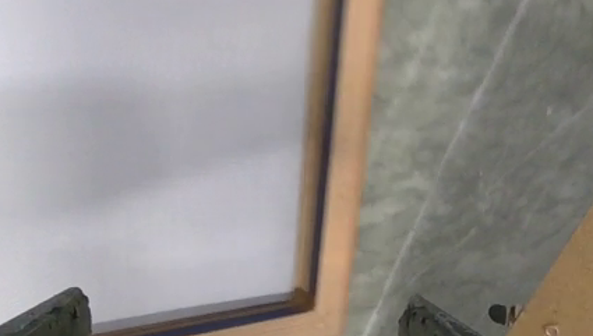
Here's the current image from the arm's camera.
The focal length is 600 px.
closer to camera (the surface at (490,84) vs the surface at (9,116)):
The surface at (9,116).
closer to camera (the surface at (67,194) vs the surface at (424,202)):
The surface at (67,194).
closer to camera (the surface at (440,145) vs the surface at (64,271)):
The surface at (64,271).
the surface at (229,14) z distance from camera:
8 inches.
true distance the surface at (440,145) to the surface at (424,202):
1 inch.
